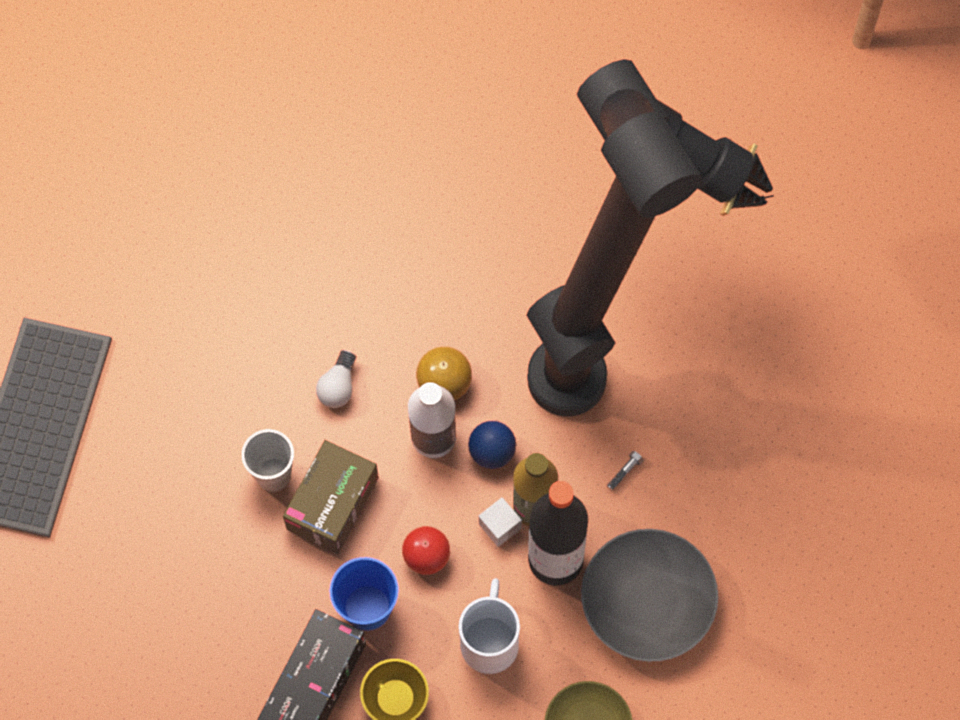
Could you estimate how far the bottle at (532, 483) is from the camera?
[a] 7.65 meters [b] 3.12 meters [c] 4.88 meters [d] 1.99 meters
b
Judging from the image, how far is the block at (500, 522) from the bottle at (532, 483)?
[a] 0.12 meters [b] 0.07 meters
a
I want to know how far the block at (500, 522) is from the camera.
[a] 1.42 meters [b] 2.14 meters [c] 3.22 meters [d] 0.94 meters
c
Please give distance of the bulb at (337, 381) from the surface at (172, 450).
[a] 0.15 meters [b] 0.72 meters [c] 0.25 meters [d] 0.42 meters
c
Find the depth of the bulb at (337, 381).
[a] 7.10 meters [b] 4.83 meters [c] 10.43 meters [d] 3.28 meters
d
What's the camera's distance to the cup at (269, 459)?
[a] 2.34 meters [b] 3.29 meters
b
